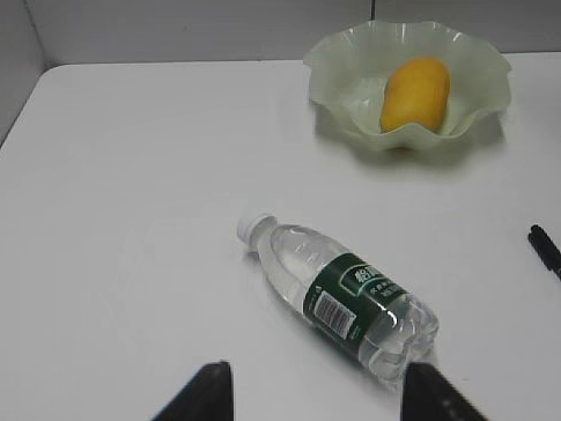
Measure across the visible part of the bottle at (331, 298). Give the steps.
Physical span: about 5.8 cm
Opposite edges: (311, 324), (363, 260)
Span in pixels = sqrt((363 - 311)^2 + (324 - 260)^2) = 82 px
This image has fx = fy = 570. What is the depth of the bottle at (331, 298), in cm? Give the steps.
Depth = focal length * physical span / span in pixels = 570 * 5.8 / 82 = 40.3 cm
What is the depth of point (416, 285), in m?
0.45
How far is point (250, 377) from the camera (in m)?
0.40
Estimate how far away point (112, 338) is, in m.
0.42
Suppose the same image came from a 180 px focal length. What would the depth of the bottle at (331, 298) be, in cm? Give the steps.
Depth = focal length * physical span / span in pixels = 180 * 5.8 / 82 = 12.7 cm
